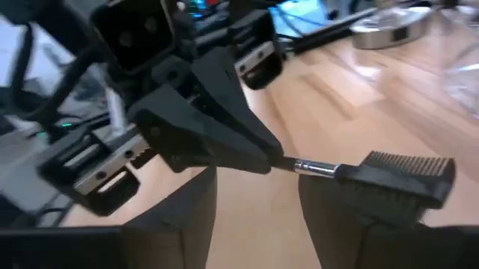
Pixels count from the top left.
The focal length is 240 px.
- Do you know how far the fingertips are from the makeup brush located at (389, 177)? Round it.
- Approximately 5 centimetres.
